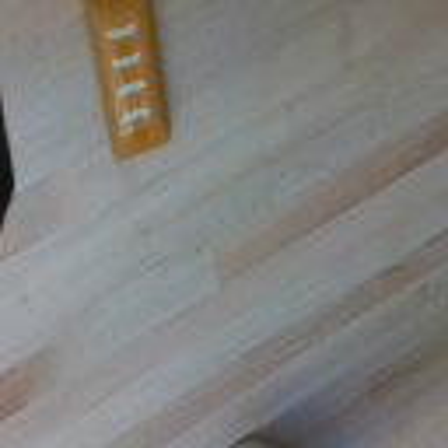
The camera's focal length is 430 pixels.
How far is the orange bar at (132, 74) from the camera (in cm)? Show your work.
Actual size ≈ 4.4 cm
Edge pixels: (103, 80), (158, 69)
Size in pixels = sqrt((158 - 103)^2 + (80 - 69)^2) = 56 px
Depth = focal length * actual size / size in pixels = 430 * 4.4 / 56 = 33.8 cm
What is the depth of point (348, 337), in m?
0.492
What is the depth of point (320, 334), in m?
0.480
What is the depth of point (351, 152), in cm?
42.5
